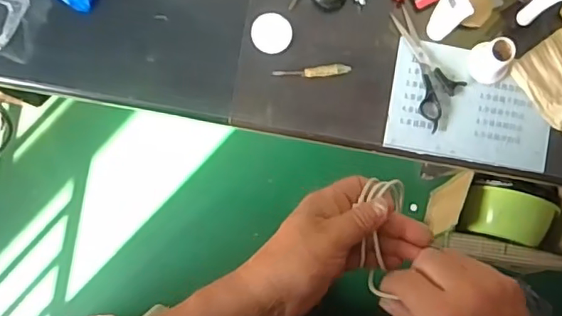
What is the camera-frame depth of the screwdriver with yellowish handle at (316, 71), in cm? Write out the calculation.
Opposite edges: (274, 76), (350, 67)
True size across the view ≈ 9.6 cm
Apparent size = √((350 − 274)² + (76 − 67)²) = 77 px
Focal length ≈ 540 px
Distance from the camera = focal length × true size / apparent size = 540 × 9.6 / 77 = 67.3 cm
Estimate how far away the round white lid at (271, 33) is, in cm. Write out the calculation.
Opposite edges: (249, 33), (293, 33)
True size across the view ≈ 5.4 cm
Apparent size = 293 − 249 = 44 px
Distance from the camera = focal length × true size / apparent size = 540 × 5.4 / 44 = 66.3 cm
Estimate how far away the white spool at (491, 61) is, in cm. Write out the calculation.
Opposite edges: (467, 60), (514, 59)
True size across the view ≈ 5.9 cm
Apparent size = √((514 − 467)² + (60 − 59)²) = 47 px
Distance from the camera = focal length × true size / apparent size = 540 × 5.9 / 47 = 67.8 cm
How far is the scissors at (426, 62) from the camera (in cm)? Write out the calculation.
Opposite edges: (402, 7), (435, 132)
True size across the view ≈ 16.5 cm
Apparent size = √((435 − 402)² + (132 − 7)²) = 129 px
Distance from the camera = focal length × true size / apparent size = 540 × 16.5 / 129 = 69.1 cm
